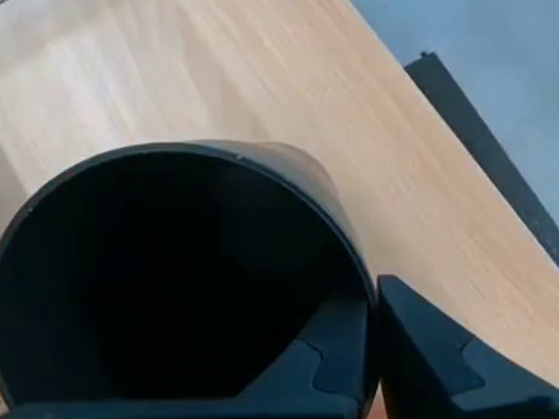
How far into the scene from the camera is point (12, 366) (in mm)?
104

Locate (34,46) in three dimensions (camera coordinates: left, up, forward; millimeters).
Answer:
(132, 88, 280)

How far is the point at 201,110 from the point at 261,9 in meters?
0.064

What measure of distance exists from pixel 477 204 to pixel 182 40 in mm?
176

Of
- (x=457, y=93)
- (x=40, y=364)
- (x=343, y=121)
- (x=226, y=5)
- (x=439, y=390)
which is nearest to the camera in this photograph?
(x=439, y=390)

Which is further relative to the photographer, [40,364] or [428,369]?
[40,364]

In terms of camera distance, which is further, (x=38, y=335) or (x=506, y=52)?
(x=506, y=52)

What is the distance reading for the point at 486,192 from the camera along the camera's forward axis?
0.765 ft

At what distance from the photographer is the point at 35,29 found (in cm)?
28.2

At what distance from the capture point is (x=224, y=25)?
26.7cm

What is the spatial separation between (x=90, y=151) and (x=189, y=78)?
0.210 feet

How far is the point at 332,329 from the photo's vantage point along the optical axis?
0.076 m

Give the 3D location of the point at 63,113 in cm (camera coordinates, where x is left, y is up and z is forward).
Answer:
(11.3, 5.1, 27.2)

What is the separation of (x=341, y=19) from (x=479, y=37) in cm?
120.6

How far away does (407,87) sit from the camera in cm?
24.8

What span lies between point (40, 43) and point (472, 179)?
0.241 metres

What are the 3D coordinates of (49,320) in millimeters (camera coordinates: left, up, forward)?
(52, -25, 118)

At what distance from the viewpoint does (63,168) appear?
267 millimetres

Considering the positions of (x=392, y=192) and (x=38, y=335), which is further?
(x=392, y=192)

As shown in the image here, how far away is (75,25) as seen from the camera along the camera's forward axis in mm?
280

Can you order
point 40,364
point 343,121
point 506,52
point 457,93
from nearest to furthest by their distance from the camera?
point 40,364
point 343,121
point 457,93
point 506,52

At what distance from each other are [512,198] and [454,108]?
0.171 m

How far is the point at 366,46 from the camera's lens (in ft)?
0.836
